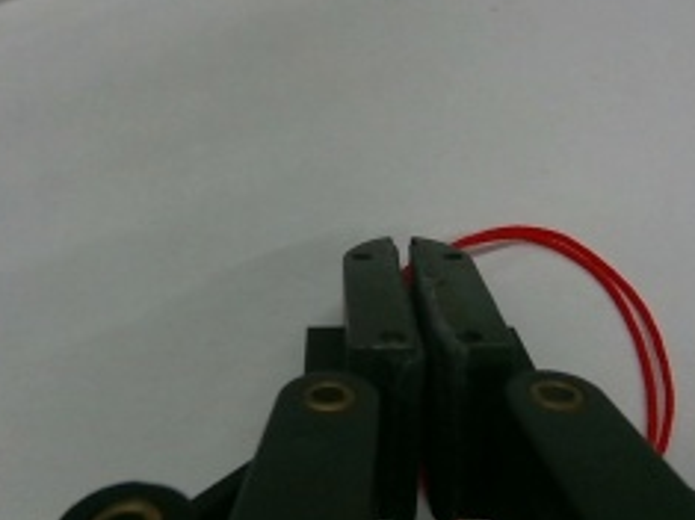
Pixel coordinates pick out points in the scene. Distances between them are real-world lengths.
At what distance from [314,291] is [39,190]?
0.055 m

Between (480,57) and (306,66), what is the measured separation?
35 mm

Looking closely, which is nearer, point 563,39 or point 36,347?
point 36,347

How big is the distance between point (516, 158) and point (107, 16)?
0.087m

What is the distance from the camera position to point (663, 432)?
10.8 cm

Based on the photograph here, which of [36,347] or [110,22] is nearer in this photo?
[36,347]

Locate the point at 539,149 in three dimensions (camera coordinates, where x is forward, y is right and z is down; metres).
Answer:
(0.124, 0.037, -0.021)

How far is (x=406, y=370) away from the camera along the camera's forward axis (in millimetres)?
75

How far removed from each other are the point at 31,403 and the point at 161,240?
1.36 inches

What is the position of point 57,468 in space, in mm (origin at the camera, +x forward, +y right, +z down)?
(104, -47, 34)

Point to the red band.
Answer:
(628, 323)

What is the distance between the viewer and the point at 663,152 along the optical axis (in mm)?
124

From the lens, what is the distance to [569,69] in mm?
129

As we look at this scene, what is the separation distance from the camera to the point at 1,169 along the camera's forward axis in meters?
0.120

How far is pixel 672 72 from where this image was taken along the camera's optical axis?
0.130 m

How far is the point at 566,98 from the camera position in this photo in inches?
5.00

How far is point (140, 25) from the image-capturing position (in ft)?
0.426

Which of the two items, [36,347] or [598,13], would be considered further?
[598,13]
